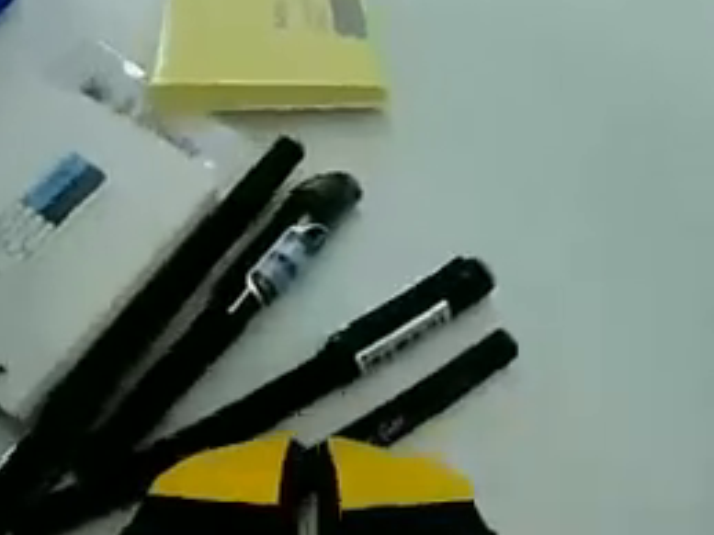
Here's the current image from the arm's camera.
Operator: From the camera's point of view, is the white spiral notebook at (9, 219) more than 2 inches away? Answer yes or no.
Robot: Yes
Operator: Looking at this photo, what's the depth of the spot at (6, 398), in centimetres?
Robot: Roughly 11.7 centimetres
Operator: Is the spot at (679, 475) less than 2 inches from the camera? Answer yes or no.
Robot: No
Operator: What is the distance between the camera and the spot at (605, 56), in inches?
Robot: Roughly 8.1 inches
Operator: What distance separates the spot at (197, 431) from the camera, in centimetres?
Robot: Roughly 13.3 centimetres
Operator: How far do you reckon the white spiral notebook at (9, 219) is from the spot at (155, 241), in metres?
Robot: Roughly 0.044 metres
